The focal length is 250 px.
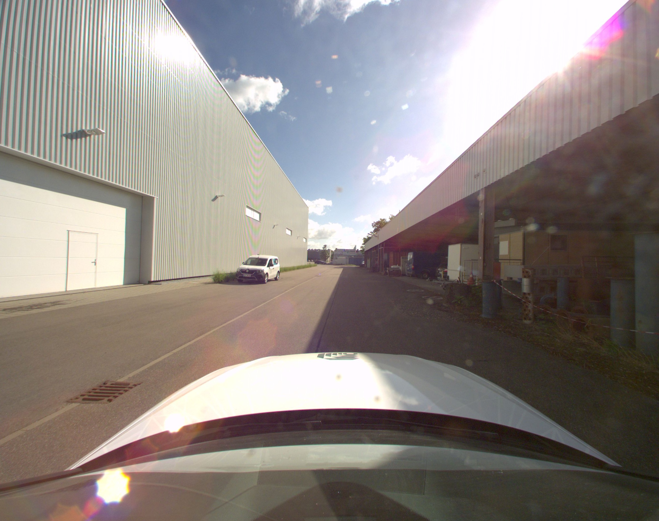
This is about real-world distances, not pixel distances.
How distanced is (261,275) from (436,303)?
33.9ft

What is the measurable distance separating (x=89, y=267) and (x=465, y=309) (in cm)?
1426

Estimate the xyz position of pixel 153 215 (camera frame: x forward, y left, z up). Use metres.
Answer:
(12.56, 9.17, 2.18)

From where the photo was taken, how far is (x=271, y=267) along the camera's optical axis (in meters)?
16.6

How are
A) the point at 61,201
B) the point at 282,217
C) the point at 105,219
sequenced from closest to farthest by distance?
the point at 61,201 < the point at 105,219 < the point at 282,217

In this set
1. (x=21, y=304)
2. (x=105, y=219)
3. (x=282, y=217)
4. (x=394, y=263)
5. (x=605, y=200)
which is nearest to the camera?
(x=21, y=304)

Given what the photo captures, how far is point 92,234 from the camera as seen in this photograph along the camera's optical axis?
401 inches

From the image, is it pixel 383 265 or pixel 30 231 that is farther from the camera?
pixel 383 265

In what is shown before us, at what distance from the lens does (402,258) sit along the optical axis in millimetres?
25464

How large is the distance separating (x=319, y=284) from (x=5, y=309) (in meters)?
12.3

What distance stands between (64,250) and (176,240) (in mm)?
5182

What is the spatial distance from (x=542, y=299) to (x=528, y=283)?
540mm

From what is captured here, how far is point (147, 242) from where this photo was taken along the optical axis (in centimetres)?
1251

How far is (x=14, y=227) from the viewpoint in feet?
25.5

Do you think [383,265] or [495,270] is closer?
[495,270]

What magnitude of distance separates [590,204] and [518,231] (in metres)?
8.14

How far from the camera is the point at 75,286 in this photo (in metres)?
9.60

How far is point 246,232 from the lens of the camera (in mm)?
24263

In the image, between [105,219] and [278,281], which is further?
[278,281]

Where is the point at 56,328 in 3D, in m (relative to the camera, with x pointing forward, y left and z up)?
(5.15, 5.79, -1.44)

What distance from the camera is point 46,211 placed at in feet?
28.2

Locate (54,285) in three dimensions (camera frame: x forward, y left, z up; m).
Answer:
(8.90, 10.12, -0.94)

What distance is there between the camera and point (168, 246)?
45.0ft
